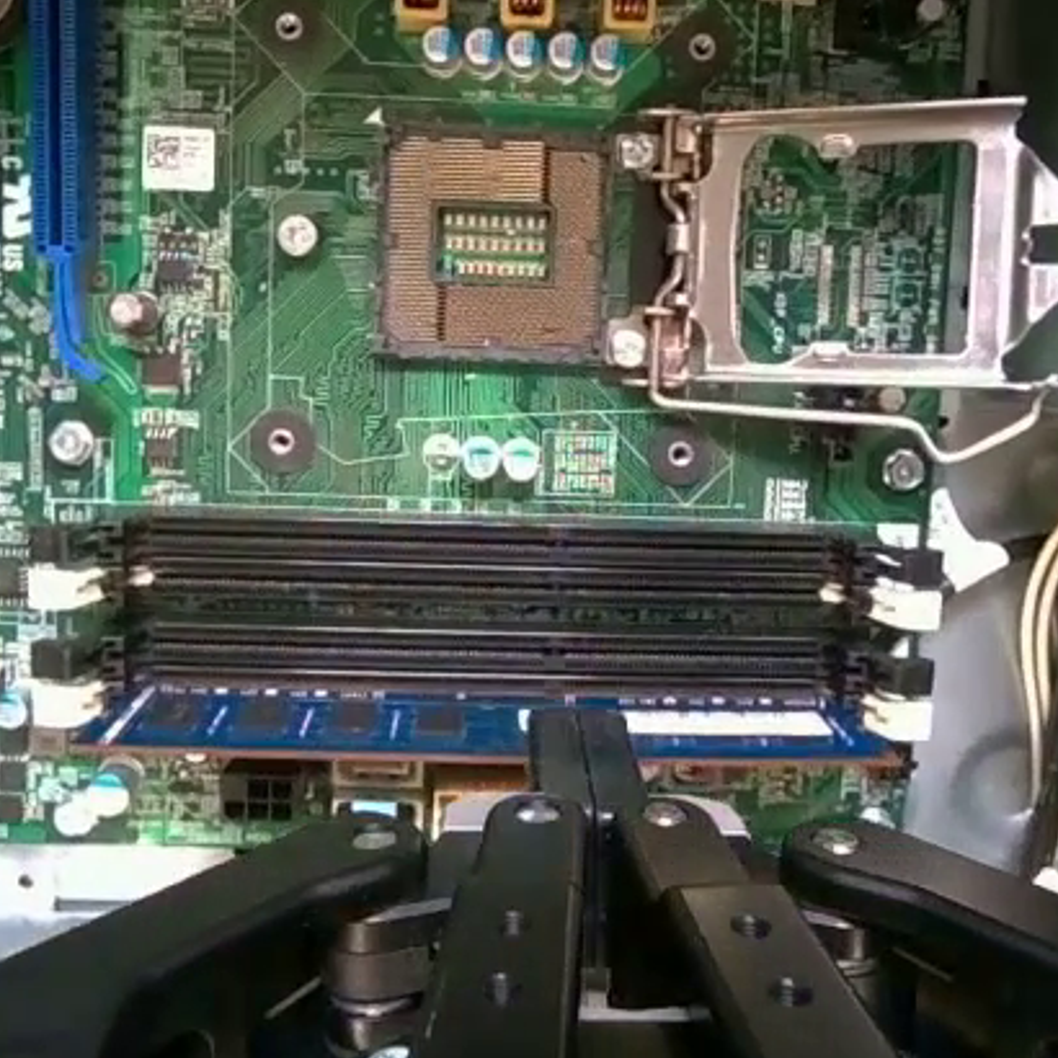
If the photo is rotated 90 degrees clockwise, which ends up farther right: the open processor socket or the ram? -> the open processor socket
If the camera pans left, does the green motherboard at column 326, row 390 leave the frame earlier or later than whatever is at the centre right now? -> later
